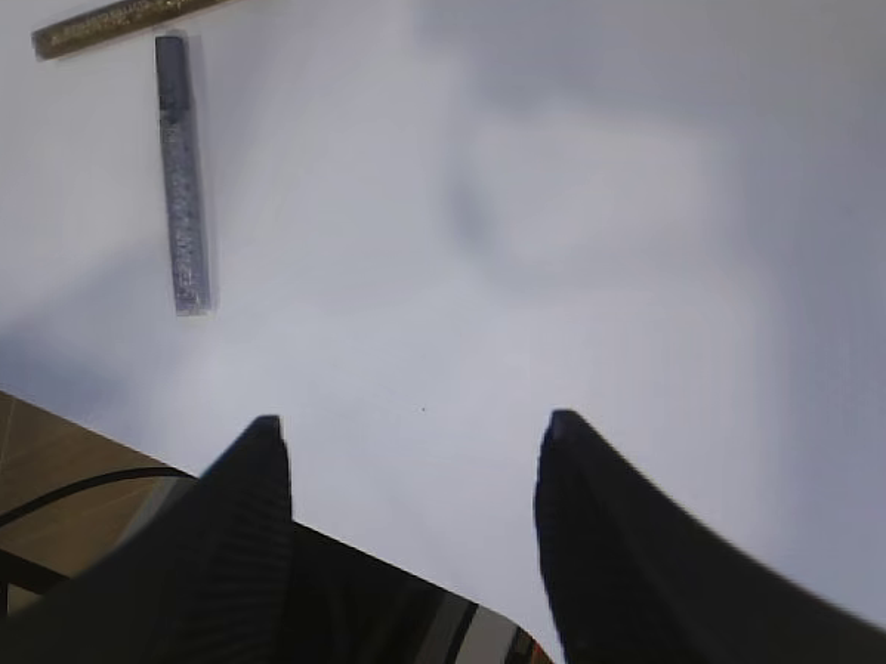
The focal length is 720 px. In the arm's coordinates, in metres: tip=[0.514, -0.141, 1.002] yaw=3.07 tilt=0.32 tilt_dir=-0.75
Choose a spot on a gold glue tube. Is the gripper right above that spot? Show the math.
Gold glue tube: at (163, 5)
Spot straight below the gripper: (520, 236)
Error right in the image ≈ -0.165 m
Error up in the image ≈ 0.100 m
Image right, in the arm's axes = (cos(yaw), sin(yaw)) = (cos(3.07), sin(3.07)) = (-0.997, 0.072)
Image up, in the arm's axes = (-sin(yaw), cos(yaw)) = (-0.072, -0.997)
Move = error right × image right + error up × image up = -0.165 × (-0.997, 0.072) + 0.100 × (-0.072, -0.997) = (0.157, -0.112) m
New position = tip + move = (0.514, -0.141) + (0.157, -0.112) = (0.671, -0.253) m
Distance to move = √(0.157² + (-0.112)²) = 0.193 m
Lined up (within 0.02 m)? 0.193 ≥ 0.02, so no
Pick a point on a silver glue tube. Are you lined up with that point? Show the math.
Silver glue tube: at (184, 175)
Spot straight below the gripper: (520, 236)
Error right in the image ≈ -0.158 m
Error up in the image ≈ 0.025 m
Image right, in the arm's axes = (cos(yaw), sin(yaw)) = (cos(3.07), sin(3.07)) = (-0.997, 0.072)
Image up, in the arm's axes = (-sin(yaw), cos(yaw)) = (-0.072, -0.997)
Move = error right × image right + error up × image up = -0.158 × (-0.997, 0.072) + 0.025 × (-0.072, -0.997) = (0.156, -0.036) m
New position = tip + move = (0.514, -0.141) + (0.156, -0.036) = (0.670, -0.177) m
Distance to move = √(0.156² + (-0.036)²) = 0.160 m
Lined up (within 0.02 m)? 0.160 ≥ 0.02, so no
